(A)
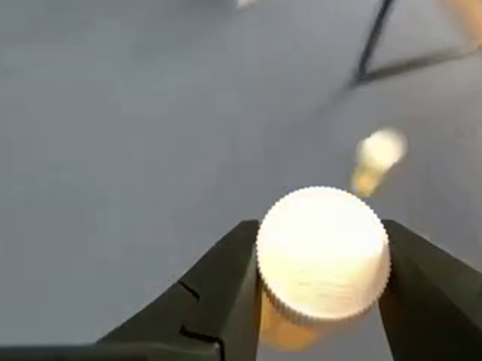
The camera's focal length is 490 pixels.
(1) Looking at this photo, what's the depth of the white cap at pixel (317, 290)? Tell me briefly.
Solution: 8.6 cm, roughly.
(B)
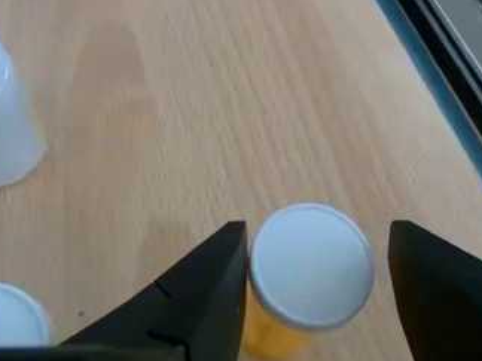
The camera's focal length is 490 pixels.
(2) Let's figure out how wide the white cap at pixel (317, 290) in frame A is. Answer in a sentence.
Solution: I'd say 2.6 cm.
